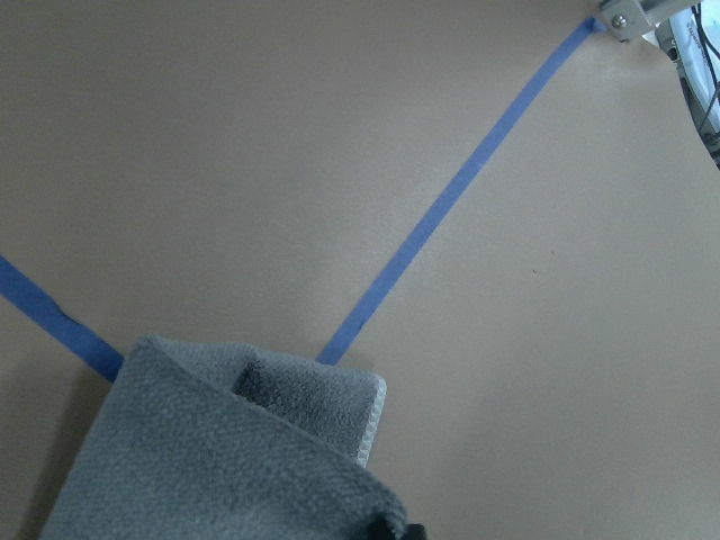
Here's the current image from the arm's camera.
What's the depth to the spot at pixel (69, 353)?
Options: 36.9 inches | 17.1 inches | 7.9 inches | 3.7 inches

7.9 inches

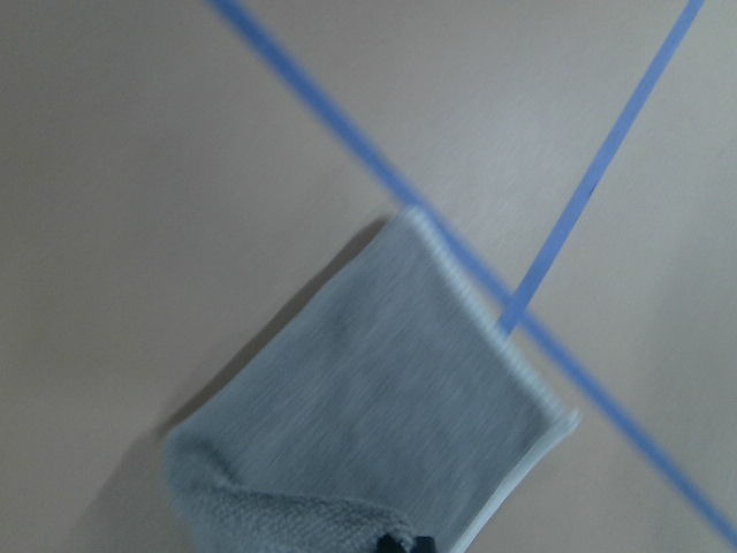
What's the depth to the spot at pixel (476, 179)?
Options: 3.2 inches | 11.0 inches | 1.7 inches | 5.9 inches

11.0 inches

